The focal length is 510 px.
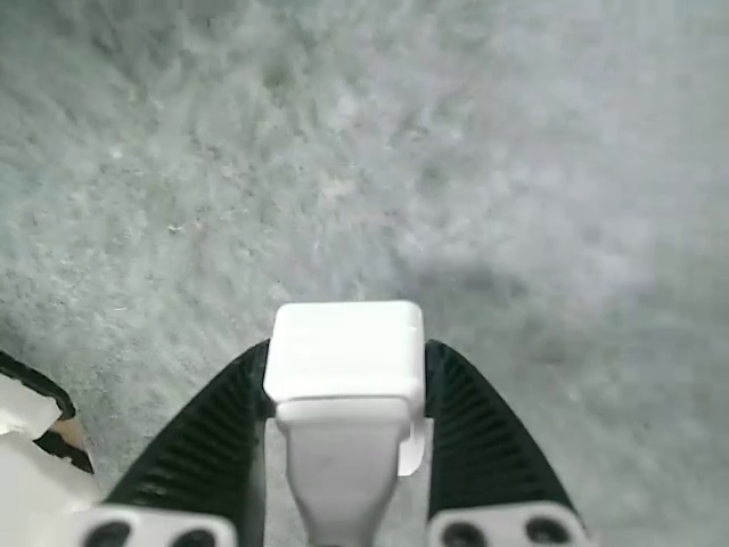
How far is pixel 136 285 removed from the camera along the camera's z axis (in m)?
0.167

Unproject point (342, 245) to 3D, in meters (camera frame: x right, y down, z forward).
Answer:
(-0.009, -0.008, 0.137)

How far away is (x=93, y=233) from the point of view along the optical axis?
0.515 ft

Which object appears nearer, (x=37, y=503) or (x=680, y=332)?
(x=680, y=332)

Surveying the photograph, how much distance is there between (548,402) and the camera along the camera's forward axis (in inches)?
6.06

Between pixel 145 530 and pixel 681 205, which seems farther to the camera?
pixel 681 205

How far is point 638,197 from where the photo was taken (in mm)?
110

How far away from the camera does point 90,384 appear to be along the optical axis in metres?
0.207

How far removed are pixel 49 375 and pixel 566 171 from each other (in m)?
0.211

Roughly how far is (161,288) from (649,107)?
14.3 centimetres

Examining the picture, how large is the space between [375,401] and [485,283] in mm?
45

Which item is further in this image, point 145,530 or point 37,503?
point 37,503

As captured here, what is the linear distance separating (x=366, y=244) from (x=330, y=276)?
0.054 ft

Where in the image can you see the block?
[344,354]

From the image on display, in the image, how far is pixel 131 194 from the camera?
144 mm

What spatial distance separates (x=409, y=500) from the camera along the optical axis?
8.05 inches

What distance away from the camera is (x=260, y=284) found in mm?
153

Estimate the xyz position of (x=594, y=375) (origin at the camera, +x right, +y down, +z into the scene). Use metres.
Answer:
(0.061, 0.028, 0.143)
